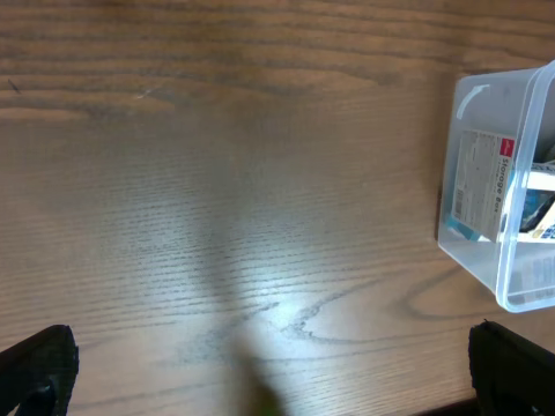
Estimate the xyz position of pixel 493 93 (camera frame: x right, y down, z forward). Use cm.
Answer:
(16.5, -8.8, 28.1)

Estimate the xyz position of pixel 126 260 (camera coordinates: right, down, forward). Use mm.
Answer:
(-121, 42, 305)

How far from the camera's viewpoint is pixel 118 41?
25.7cm

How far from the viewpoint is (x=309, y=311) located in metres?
0.360

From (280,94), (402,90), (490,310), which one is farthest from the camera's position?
(490,310)

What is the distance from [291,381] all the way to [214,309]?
0.400ft

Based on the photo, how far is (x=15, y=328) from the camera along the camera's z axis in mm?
303

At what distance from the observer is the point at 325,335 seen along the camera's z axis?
37.3cm

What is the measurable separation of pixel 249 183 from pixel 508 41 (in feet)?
0.843

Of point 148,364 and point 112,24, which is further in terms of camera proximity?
point 148,364

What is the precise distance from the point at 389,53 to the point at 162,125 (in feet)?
0.614

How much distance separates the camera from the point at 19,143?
26.3cm

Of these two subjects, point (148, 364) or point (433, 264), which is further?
point (433, 264)

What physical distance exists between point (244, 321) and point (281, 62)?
22.7 cm

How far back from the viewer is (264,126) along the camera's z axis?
0.296m

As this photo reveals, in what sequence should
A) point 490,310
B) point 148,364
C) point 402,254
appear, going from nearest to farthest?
point 148,364, point 402,254, point 490,310

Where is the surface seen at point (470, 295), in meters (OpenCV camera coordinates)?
(0.210, 0.095, 0.400)

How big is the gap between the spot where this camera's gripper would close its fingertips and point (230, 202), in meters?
0.221

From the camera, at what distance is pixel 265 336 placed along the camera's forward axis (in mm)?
357

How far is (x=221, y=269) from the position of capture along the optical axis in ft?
1.069

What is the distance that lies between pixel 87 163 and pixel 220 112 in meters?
0.104

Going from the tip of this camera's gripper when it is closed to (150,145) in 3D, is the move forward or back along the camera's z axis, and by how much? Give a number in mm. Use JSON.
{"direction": "forward", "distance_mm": 187}

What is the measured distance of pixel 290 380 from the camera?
0.381 m

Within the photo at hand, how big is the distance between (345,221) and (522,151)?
0.484ft

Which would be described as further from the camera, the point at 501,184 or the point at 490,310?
the point at 490,310

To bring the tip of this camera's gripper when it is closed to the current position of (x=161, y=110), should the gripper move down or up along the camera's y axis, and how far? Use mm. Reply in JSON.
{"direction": "up", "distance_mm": 105}

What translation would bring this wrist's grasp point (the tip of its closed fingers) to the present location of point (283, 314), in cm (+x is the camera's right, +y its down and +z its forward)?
(0.4, 6.7, 25.9)
